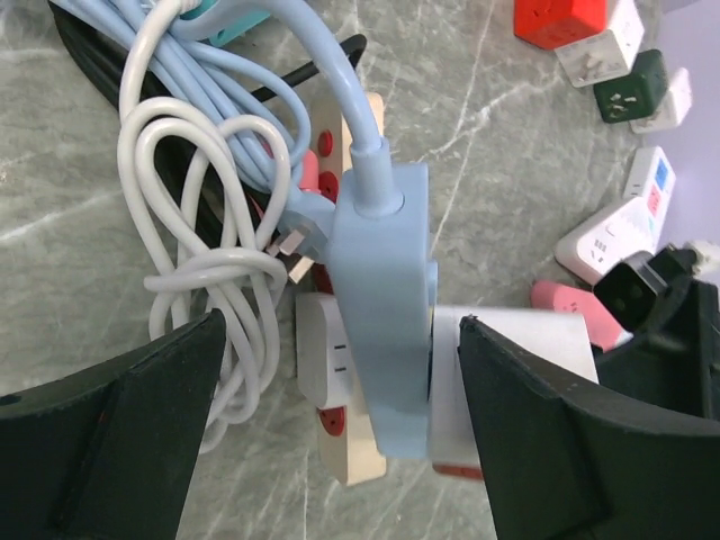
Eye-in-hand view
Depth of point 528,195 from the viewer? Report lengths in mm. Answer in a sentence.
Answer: Point 528,195 has a depth from the camera of 452 mm.
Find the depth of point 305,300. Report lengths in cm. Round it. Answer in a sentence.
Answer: The estimated depth of point 305,300 from the camera is 27 cm.
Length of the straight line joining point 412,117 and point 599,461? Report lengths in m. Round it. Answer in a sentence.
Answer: As the crow flies, point 412,117 to point 599,461 is 0.32 m.
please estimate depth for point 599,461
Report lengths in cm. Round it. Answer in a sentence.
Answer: The distance between the lens and point 599,461 is 6 cm.
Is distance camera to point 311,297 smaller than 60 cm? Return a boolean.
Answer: true
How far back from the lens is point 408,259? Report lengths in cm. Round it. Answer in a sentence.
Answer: The z-distance from the camera to point 408,259 is 12 cm.
